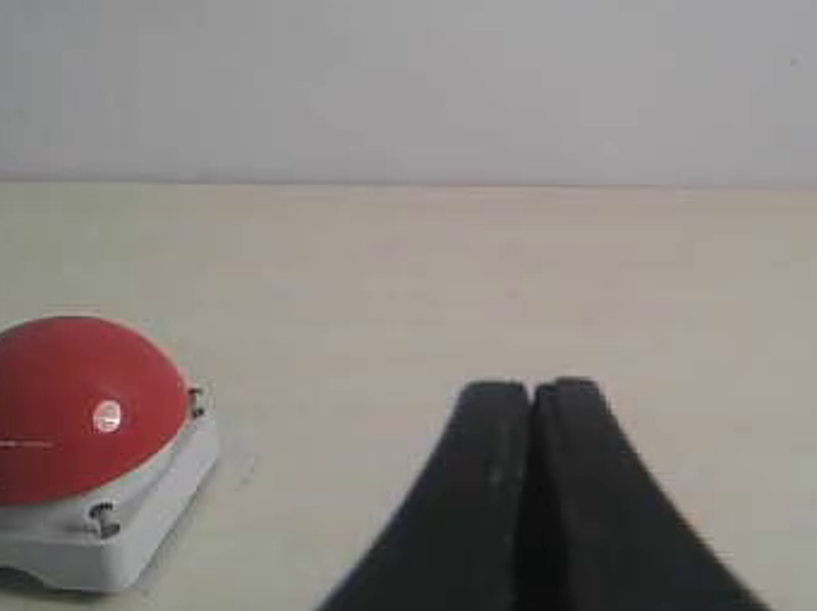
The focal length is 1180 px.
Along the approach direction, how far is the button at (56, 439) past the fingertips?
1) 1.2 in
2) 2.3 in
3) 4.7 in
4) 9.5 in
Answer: 4
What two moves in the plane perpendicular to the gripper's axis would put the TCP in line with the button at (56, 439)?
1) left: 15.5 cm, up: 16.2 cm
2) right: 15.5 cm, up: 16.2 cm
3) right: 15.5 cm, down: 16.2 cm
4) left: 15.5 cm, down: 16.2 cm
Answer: 4
